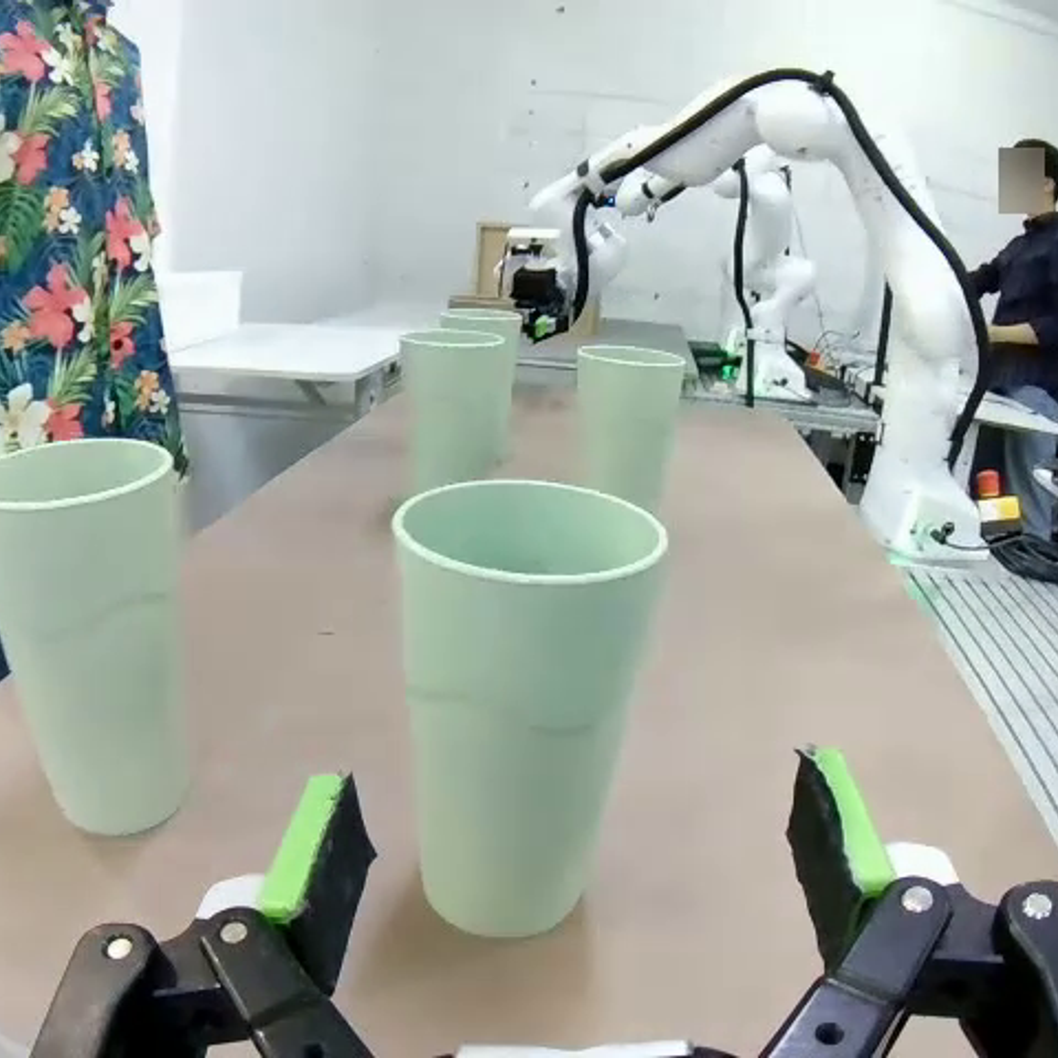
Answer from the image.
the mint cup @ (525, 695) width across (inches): 2.8
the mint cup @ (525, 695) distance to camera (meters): 0.238
